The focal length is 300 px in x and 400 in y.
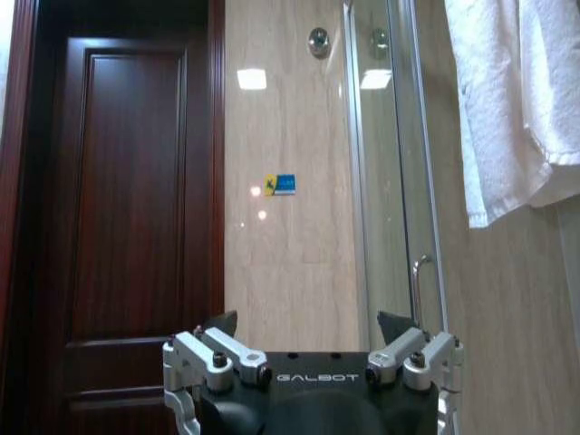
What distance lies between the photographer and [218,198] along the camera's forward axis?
1120 mm

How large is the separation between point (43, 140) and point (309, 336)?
1.201m

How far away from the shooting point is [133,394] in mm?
1100

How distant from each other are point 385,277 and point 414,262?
293 mm

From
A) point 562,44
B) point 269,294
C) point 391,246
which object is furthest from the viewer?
point 269,294

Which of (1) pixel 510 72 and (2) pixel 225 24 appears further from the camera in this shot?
(2) pixel 225 24

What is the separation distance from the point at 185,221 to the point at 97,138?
0.465 metres

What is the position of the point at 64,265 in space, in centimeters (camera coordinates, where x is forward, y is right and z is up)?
(114.5, -90.0, -12.4)

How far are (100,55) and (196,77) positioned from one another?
16.88 inches

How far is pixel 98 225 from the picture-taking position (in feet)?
3.856

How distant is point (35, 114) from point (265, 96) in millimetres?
899

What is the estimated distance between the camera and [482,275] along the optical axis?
115.4cm

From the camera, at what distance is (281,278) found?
1106 mm

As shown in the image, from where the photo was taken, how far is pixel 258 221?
113.4 centimetres

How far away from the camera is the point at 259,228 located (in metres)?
1.130

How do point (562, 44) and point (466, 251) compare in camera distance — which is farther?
point (466, 251)

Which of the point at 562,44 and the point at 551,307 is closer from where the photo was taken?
the point at 562,44

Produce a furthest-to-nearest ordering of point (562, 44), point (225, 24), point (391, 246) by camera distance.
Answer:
point (225, 24), point (391, 246), point (562, 44)

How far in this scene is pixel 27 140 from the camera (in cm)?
110.1

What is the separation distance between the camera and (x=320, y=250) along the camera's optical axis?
1132 mm

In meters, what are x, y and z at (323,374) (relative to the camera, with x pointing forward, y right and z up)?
(0.132, 0.014, -0.051)

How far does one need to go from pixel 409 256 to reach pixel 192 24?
1.212 metres

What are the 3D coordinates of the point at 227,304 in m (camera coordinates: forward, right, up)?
(1.078, -0.242, -0.223)
